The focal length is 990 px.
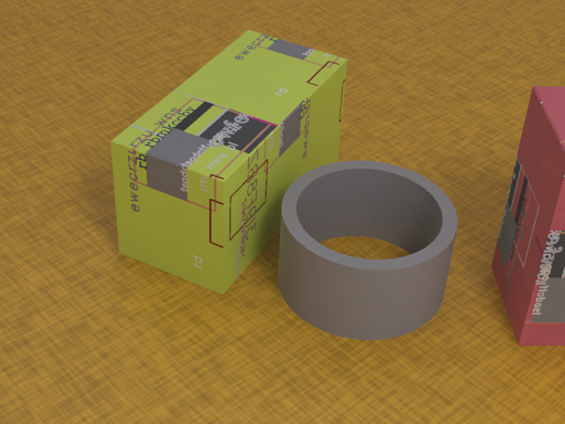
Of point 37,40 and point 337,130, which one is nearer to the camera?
point 337,130

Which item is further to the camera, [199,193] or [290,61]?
[290,61]

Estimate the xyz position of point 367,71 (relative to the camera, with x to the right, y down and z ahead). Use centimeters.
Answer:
(6.2, -10.2, 72.2)

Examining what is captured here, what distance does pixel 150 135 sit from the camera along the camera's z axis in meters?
0.511

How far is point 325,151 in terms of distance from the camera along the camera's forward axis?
23.65 inches

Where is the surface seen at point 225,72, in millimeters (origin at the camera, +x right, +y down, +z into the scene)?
(-32, -79, 563)

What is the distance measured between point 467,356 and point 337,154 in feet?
0.568

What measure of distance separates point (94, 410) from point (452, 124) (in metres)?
0.327

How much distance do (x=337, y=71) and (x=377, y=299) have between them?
0.495ft

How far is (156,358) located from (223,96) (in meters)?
0.148

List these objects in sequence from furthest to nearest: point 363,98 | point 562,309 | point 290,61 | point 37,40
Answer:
point 37,40, point 363,98, point 290,61, point 562,309

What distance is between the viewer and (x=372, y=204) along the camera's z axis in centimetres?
55.9

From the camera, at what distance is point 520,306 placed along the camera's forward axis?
505 mm

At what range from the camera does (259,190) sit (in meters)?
0.528

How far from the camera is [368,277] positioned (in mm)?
482

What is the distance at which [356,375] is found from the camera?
1.604ft

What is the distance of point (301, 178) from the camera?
534 mm

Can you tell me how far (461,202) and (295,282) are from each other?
14.5 cm

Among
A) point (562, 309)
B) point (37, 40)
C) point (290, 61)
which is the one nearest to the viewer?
point (562, 309)

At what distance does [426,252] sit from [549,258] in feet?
0.193

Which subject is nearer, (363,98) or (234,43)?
(234,43)

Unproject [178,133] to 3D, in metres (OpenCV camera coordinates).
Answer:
(-0.054, -0.040, 0.513)

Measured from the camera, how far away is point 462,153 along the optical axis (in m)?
0.645
